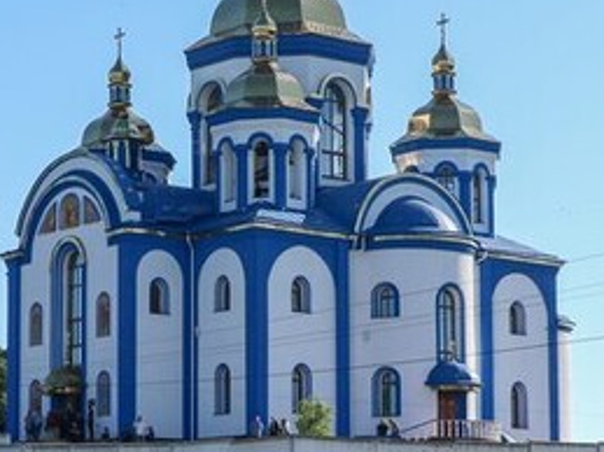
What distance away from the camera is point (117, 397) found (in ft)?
200

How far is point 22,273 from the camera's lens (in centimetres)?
6629

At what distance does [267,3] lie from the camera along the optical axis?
67.0 metres

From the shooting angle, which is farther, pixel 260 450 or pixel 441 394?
pixel 441 394

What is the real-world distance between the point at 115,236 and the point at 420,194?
10.2m

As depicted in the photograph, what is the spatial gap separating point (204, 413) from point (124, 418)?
259cm

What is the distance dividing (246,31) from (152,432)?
14.4 m

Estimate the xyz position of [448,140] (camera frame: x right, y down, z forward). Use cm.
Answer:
(528, -306, 7092)

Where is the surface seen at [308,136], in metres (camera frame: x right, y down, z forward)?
(0.21, -2.86, 62.31)

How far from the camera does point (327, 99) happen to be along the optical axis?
66.8m

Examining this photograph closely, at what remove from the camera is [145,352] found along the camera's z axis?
200 feet

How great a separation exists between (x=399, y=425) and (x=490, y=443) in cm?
727

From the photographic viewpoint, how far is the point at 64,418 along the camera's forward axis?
203 feet

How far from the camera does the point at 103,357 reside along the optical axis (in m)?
61.7

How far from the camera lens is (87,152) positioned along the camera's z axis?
212ft

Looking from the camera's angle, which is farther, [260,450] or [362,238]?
[362,238]

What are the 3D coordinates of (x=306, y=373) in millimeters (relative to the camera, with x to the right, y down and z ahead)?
(143, 4584, 60231)

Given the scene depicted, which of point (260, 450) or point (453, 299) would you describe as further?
point (453, 299)

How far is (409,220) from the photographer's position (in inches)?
2459

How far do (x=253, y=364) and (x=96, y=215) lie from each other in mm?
8081

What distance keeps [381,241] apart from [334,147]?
5816mm
